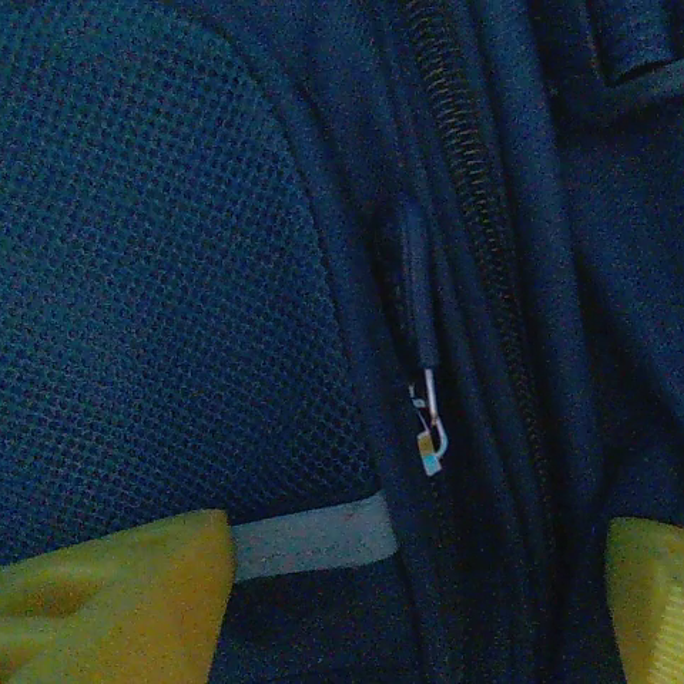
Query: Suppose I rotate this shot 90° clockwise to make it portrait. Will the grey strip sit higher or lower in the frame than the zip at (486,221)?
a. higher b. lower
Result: a. higher
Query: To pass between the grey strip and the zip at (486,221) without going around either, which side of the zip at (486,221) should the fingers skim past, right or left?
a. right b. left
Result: b. left
